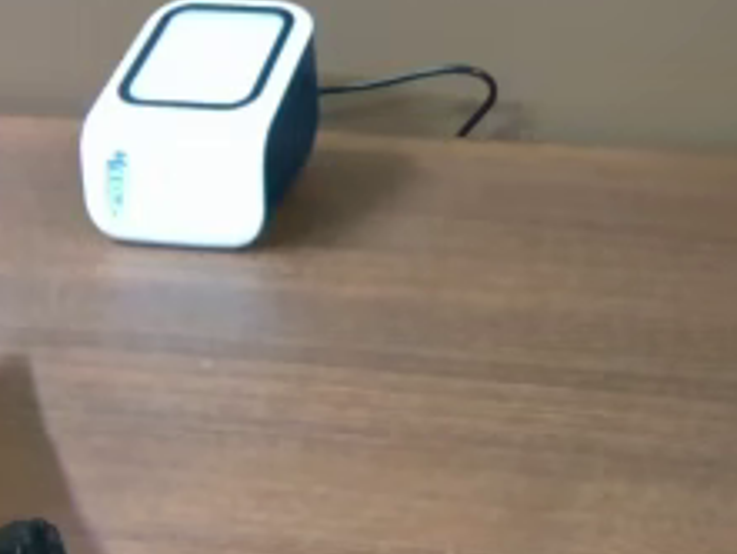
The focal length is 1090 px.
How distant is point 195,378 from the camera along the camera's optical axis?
17.88 inches

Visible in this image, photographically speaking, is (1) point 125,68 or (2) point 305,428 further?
(1) point 125,68

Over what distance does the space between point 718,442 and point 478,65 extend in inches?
12.08

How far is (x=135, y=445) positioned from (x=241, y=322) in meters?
0.08

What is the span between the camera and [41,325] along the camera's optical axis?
1.628 feet

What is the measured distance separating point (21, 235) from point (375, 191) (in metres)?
0.17

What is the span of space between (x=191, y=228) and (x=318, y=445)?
0.17m

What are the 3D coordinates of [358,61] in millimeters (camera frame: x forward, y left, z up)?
(642, 4, 127)

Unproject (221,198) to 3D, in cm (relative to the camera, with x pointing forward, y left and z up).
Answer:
(52.8, 6.5, 3.8)

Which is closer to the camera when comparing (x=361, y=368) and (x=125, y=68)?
(x=361, y=368)

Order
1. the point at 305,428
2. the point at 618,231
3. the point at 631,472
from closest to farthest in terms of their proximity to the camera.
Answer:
the point at 631,472
the point at 305,428
the point at 618,231

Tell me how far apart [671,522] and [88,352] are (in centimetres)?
24.8

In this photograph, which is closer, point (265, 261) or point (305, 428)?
point (305, 428)

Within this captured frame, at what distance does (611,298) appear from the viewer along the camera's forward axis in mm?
474

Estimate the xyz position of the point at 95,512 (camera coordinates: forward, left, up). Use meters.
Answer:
(0.393, 0.087, -0.077)

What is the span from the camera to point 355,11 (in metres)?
0.63

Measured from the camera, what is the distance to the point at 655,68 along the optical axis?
594 mm

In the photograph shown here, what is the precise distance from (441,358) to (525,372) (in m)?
0.04

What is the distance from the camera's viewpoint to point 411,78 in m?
0.64

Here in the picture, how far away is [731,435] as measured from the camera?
388mm

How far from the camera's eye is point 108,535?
383 mm

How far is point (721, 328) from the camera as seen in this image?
1.470ft

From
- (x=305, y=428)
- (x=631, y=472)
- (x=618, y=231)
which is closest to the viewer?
(x=631, y=472)
